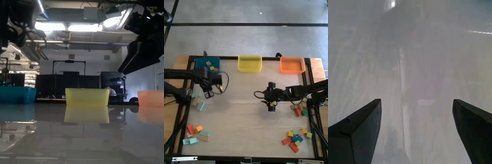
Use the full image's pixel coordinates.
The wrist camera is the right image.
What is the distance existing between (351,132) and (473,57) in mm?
278

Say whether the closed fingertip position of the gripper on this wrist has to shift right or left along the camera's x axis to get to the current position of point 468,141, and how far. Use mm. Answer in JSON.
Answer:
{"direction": "right", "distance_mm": 30}

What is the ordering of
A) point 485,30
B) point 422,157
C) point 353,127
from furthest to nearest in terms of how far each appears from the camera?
1. point 485,30
2. point 422,157
3. point 353,127

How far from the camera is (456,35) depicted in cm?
29.9

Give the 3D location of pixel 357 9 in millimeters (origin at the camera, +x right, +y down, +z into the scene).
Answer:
(-93, -127, 252)

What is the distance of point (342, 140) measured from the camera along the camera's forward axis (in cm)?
5.2

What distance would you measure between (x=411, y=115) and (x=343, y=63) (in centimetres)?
12.3

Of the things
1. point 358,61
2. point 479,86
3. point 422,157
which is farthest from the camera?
point 479,86

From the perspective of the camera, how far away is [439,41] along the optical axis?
278mm

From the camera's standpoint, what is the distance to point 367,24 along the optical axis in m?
0.246

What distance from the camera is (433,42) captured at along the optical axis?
0.274 meters

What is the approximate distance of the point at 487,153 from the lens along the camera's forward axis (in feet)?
0.231

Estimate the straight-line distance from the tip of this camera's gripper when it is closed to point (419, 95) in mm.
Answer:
113

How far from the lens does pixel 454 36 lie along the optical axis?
296 millimetres

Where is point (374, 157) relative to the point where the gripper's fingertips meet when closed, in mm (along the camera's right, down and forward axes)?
(-46, 72, 63)

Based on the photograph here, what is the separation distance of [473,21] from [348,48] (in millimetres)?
276

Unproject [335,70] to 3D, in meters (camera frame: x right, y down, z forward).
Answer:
(-0.103, -0.016, 0.199)

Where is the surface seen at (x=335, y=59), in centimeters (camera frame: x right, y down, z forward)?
(-10.7, -3.3, 20.6)

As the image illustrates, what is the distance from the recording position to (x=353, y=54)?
21.7cm

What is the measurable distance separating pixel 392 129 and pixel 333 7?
22.0 centimetres

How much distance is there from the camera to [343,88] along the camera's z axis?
19.3 cm

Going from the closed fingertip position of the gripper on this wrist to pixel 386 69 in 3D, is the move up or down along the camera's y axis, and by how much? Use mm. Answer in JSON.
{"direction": "up", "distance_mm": 37}

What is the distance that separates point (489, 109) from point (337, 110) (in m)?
0.233

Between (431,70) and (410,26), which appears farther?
(410,26)

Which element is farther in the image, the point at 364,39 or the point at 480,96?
the point at 480,96

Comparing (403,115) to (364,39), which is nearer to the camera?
(403,115)

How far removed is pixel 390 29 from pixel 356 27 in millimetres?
56
